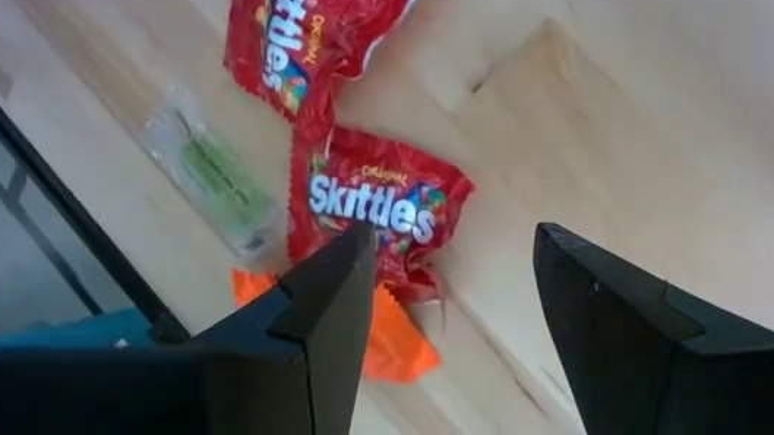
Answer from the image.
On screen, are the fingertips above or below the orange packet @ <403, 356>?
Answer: Above.
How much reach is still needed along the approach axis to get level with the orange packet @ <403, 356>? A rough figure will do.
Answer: 5 centimetres.
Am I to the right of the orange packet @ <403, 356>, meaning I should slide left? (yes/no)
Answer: Yes.
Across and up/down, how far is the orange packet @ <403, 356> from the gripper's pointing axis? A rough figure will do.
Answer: Left by 2 centimetres; down by 7 centimetres.
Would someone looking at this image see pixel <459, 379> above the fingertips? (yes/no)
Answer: No.
